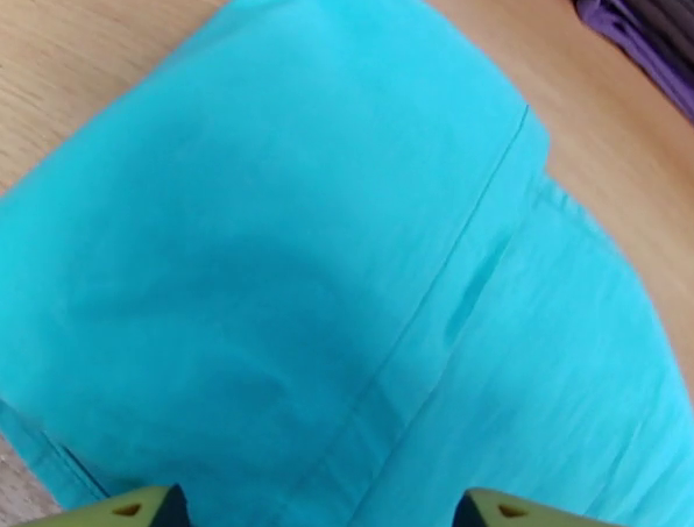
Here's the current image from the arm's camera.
The point at (339, 158) and the point at (146, 363): which of them is farther from the lens? The point at (339, 158).
Please give distance of the point at (304, 255) from the point at (468, 15). Round it. Spell it out. Fourteen centimetres.
Between the point at (483, 56) and the point at (214, 378), how far is it? Round it. Spell it out. Fifteen centimetres.
Say the depth of the point at (468, 15). Round it. Spell it out. Nineteen centimetres.
How far is the point at (146, 363) to the point at (511, 291)? Round it. Spell it out. Eleven centimetres.
Does the point at (511, 291) lie farther from the camera than the point at (483, 56)? No.
More than 6 centimetres between the camera and the point at (304, 255)? Yes.
camera to the point at (214, 378) distance pls
Round it. Spell it out. Eleven centimetres.
